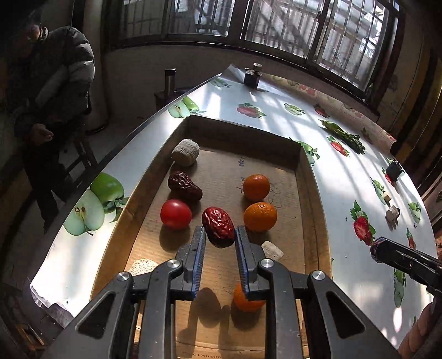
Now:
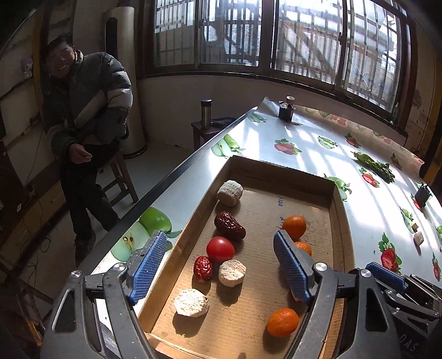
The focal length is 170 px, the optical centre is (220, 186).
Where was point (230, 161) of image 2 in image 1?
[187, 120]
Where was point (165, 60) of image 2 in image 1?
[132, 32]
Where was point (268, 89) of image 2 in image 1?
[236, 59]
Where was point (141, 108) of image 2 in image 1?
[104, 81]
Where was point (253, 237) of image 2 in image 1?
[211, 198]
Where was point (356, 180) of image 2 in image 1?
[324, 146]
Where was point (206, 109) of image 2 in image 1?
[169, 78]
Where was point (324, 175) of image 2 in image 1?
[289, 138]
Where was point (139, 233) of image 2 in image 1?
[90, 201]
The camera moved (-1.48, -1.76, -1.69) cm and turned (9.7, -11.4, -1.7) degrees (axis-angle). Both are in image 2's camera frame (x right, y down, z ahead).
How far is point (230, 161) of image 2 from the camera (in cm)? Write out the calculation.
In image 1: (187, 120)
Lens distortion: small
Corrected for the turn = (187, 120) rotated by (-9.7, 11.4, 1.7) degrees = (223, 152)
Shift in y = 152 - 161 = -9 px, too small to triangulate
Depth by eye ≈ 29.4 cm
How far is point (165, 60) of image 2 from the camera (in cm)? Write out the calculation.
In image 1: (132, 32)
Lens distortion: too large to triangulate
Depth by eye ≈ 143.7 cm
